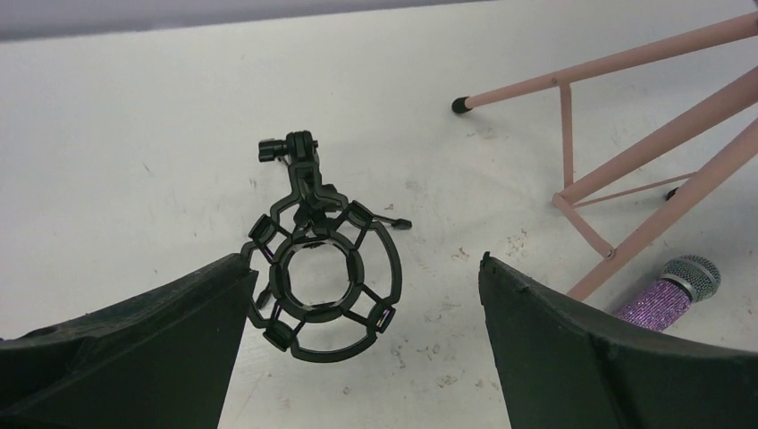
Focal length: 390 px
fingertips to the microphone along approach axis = 0.128 m.
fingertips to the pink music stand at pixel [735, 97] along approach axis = 0.135 m.
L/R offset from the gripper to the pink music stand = 0.231 m to the right.
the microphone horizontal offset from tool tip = 0.335 m to the right.
